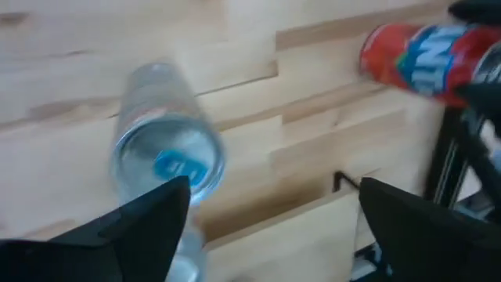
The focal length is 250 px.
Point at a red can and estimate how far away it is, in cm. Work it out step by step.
Position in the image: (423, 59)
Endpoints: (429, 97), (431, 26)
Size in pixels = √((431 − 429)² + (97 − 26)²) = 71 px
Physical size ≈ 6.4 cm
Distance from the camera = focal length × physical size / size in pixels = 250 × 6.4 / 71 = 22.5 cm
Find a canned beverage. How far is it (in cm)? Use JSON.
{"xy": [167, 142], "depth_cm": 11.0}
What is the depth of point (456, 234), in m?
0.063
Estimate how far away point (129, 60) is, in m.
0.210
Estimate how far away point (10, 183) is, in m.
0.216
